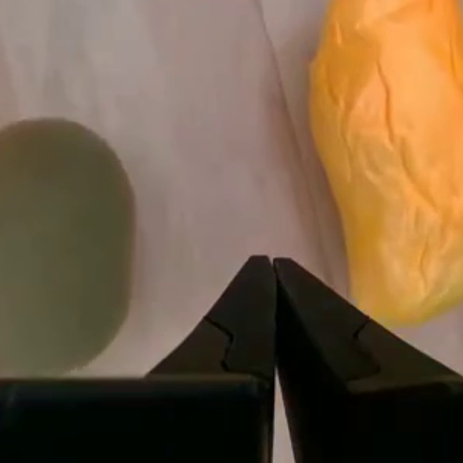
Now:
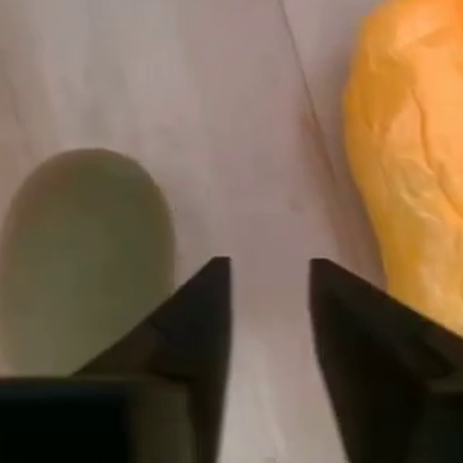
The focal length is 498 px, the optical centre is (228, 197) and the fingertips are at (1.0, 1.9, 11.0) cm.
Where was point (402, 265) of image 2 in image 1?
[363, 241]
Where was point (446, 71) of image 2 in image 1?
[412, 47]
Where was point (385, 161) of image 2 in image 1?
[349, 137]
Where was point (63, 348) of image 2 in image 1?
[20, 323]
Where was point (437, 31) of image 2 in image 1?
[404, 7]
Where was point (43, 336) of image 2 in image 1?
out of view
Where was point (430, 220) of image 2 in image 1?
[390, 196]
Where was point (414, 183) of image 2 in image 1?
[377, 159]
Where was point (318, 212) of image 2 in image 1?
[282, 188]
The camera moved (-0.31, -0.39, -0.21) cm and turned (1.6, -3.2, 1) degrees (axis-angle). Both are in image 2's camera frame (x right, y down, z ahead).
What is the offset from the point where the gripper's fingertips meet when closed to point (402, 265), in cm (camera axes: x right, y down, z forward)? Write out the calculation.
In image 1: (363, 241)
Lens distortion: small
With the camera's turn undone = (363, 241) rotated by (-1.6, 3.2, -1) degrees = (395, 253)
Parallax in y = 253 - 265 = -12 px
Pixels from centre = 253 - 197 = 56 px
Depth = (focal length * move down - pixels from centre * move ahead) / parallax = (498 * (-0.39) - 56 * (-0.21)) / (-12) = (-194.22 - (-11.76)) / (-12) = -182.46 / (-12) = 15.2 cm
Right of the camera = (x - centre x) * depth / focal length = (402 - 228) * 15.2 / 498 = 5.3 cm
Down from the camera = (y - centre y) * depth / focal length = (265 - 197) * 15.2 / 498 = 2.1 cm
From the fingertips = (right, down, depth) - fingertips = (5.3, 2.1, 15.2) - (1.0, 1.9, 11.0) = (4.3, 0.2, 4.2) cm
Would the fingertips close on that exact spot? no
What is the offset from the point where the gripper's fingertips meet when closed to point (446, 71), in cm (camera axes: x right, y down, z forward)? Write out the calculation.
In image 1: (412, 47)
Lens distortion: small
With the camera's turn undone = (412, 47) rotated by (-1.6, 3.2, -1) degrees = (440, 55)
Parallax in y = 55 - 71 = -16 px
Pixels from centre = 55 - 197 = -142 px
Depth = (focal length * move down - pixels from centre * move ahead) / parallax = (498 * (-0.39) - (-142) * (-0.21)) / (-16) = (-194.22 - 29.82) / (-16) = -224.04 / (-16) = 14.0 cm
Right of the camera = (x - centre x) * depth / focal length = (446 - 228) * 14.0 / 498 = 6.1 cm
Down from the camera = (y - centre y) * depth / focal length = (71 - 197) * 14.0 / 498 = -3.5 cm
From the fingertips = (right, down, depth) - fingertips = (6.1, -3.5, 14.0) - (1.0, 1.9, 11.0) = (5.1, -5.4, 3.0) cm
Would the fingertips close on that exact spot? no
